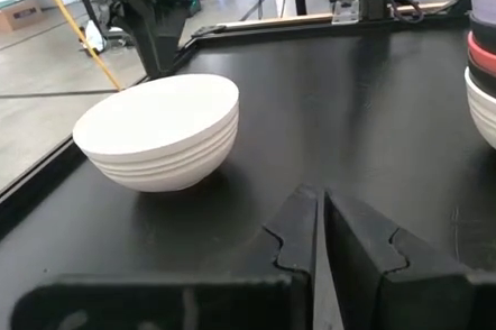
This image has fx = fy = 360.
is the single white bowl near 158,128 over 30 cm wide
No
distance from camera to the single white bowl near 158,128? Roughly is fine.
40 cm
